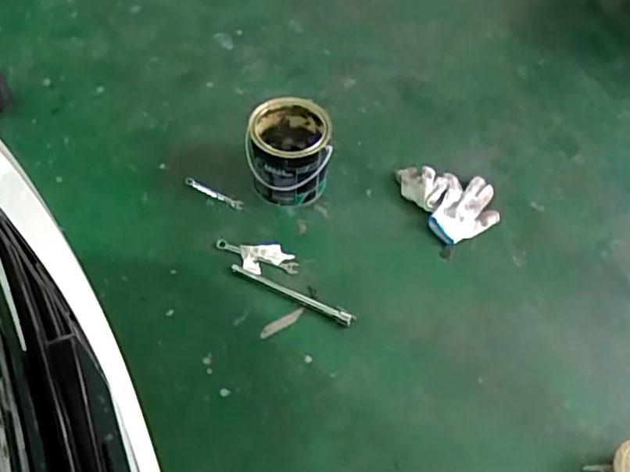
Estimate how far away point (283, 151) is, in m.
1.138
